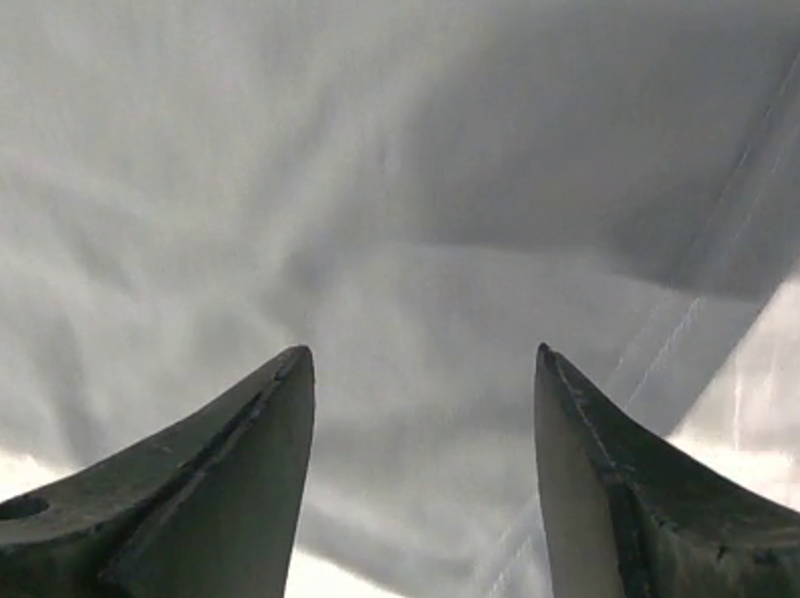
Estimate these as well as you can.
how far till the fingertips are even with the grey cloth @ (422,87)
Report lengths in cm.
4.4 centimeters.
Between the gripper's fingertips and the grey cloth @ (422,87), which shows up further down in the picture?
The gripper's fingertips.
